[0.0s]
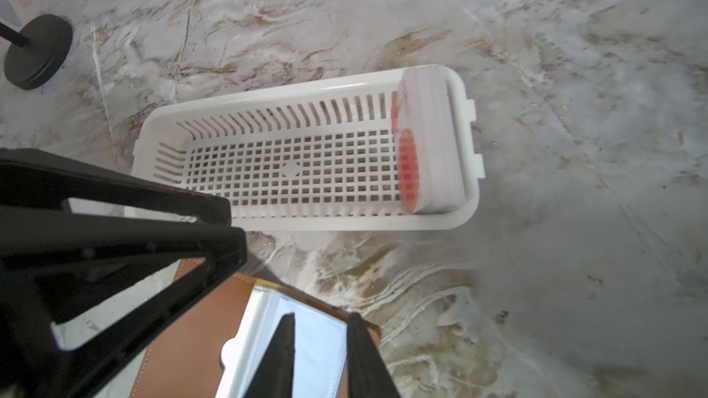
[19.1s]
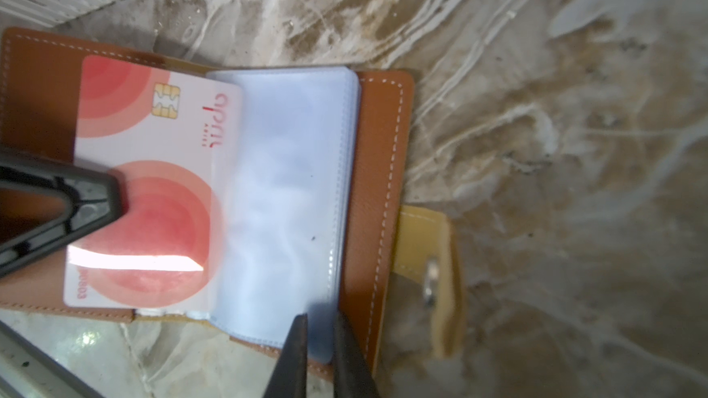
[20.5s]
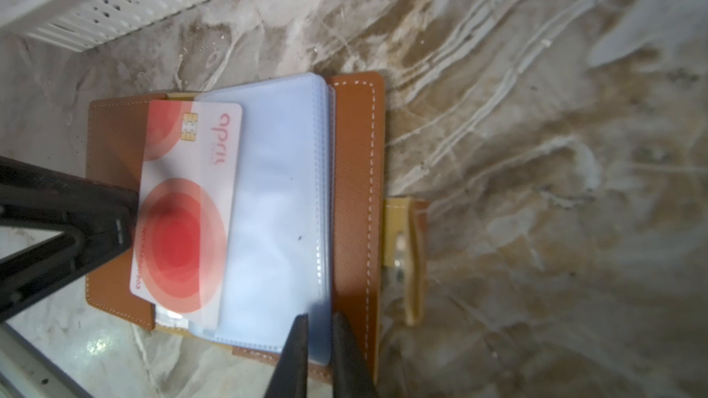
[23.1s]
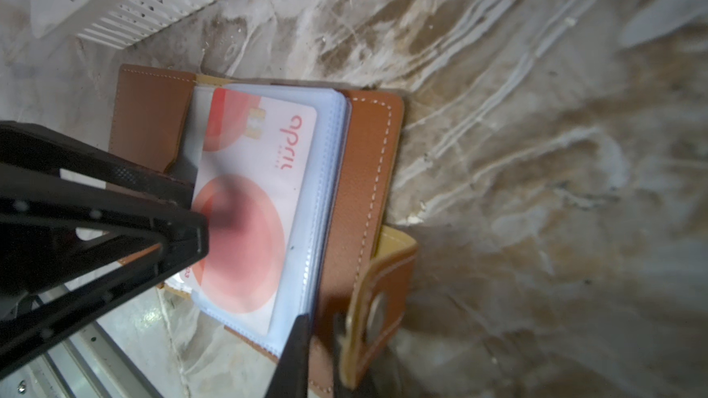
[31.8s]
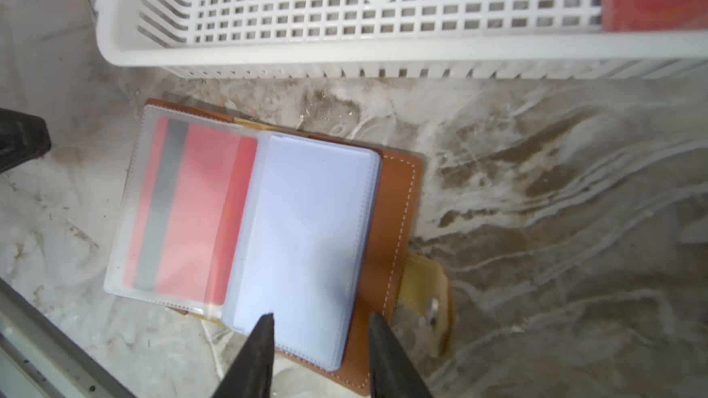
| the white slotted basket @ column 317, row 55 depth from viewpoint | 4.0 inches |
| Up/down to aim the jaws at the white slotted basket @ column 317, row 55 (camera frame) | up |
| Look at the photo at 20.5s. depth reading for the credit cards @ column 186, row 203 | 4.3 inches |
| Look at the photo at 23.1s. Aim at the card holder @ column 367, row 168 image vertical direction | up |
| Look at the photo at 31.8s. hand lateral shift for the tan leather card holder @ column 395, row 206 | right: 1.4 inches |
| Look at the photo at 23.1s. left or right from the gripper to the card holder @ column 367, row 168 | right |
